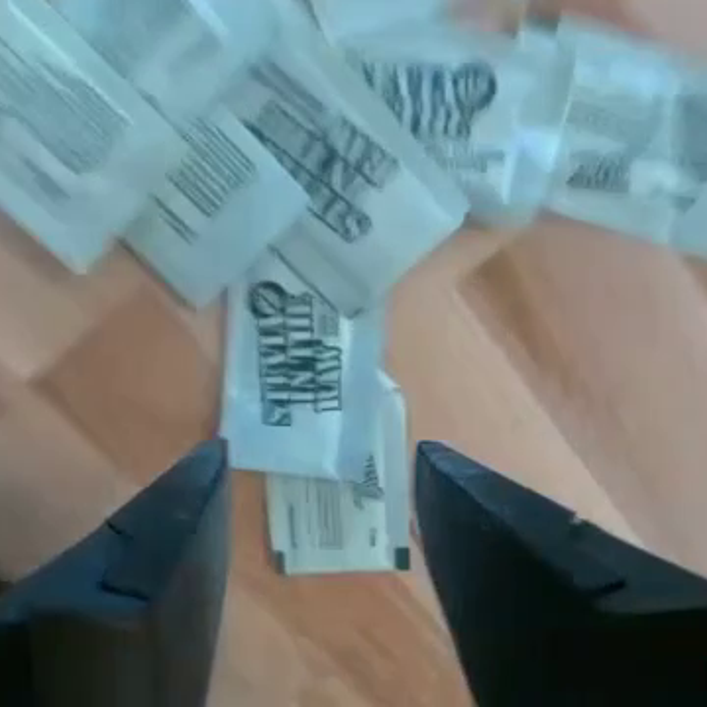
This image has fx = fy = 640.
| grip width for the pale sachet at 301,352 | 3 cm |
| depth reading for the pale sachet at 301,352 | 14 cm |
